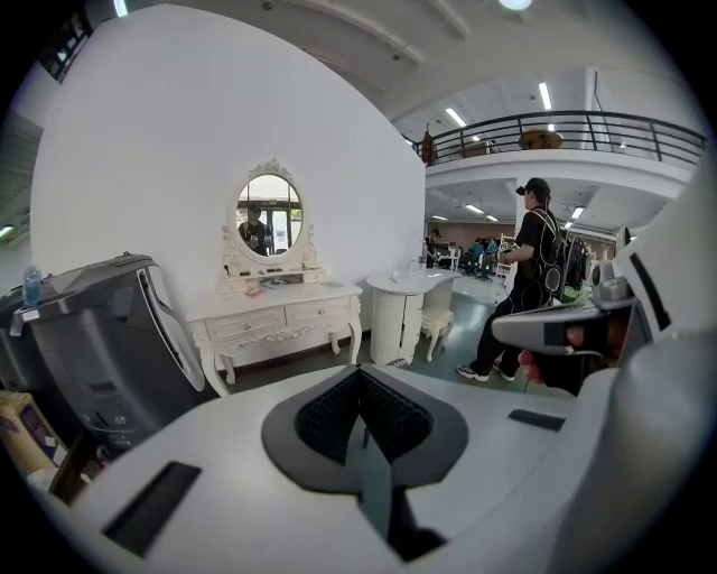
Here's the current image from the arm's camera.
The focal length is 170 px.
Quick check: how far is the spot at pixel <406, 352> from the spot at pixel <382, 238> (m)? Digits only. 1.09
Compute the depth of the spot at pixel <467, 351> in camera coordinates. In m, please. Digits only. 1.58
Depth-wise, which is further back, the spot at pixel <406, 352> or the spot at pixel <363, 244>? spot at pixel <363, 244>
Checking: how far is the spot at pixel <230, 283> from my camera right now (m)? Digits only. 0.88
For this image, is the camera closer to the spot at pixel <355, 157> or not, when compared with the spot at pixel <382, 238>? Yes
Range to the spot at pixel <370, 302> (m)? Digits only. 1.74
